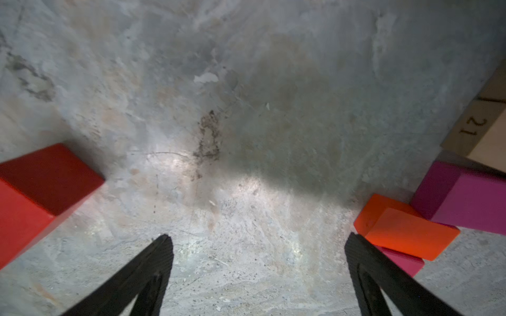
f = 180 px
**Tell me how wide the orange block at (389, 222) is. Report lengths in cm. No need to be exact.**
About 3 cm.

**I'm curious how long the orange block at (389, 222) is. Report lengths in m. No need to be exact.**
I'd guess 0.06 m.

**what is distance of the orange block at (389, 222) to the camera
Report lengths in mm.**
About 104 mm.

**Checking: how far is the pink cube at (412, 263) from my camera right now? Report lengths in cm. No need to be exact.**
11 cm, roughly.

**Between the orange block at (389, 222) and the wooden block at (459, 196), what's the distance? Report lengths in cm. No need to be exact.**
Looks like 4 cm.

